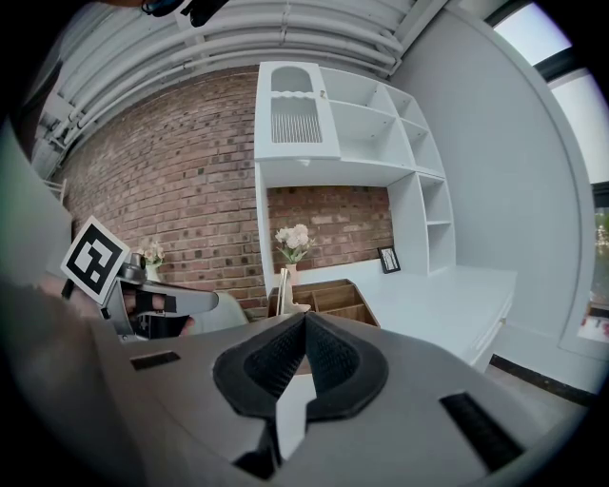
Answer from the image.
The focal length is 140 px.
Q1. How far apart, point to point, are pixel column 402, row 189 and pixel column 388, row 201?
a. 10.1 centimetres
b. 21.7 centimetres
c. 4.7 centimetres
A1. b. 21.7 centimetres

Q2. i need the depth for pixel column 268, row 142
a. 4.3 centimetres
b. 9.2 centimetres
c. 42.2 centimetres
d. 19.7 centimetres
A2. c. 42.2 centimetres

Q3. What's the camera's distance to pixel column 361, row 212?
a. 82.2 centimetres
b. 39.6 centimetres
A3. a. 82.2 centimetres

